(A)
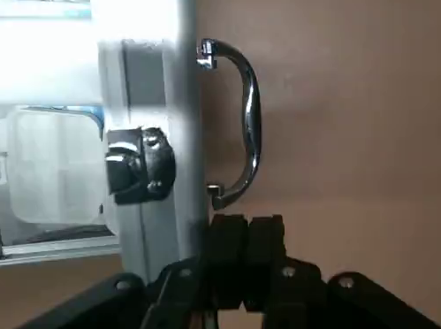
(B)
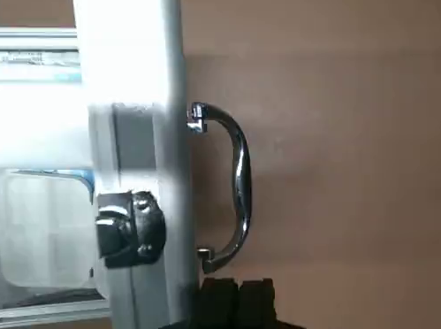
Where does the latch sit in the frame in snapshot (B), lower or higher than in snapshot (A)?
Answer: Lower
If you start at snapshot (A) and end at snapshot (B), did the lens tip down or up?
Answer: Up
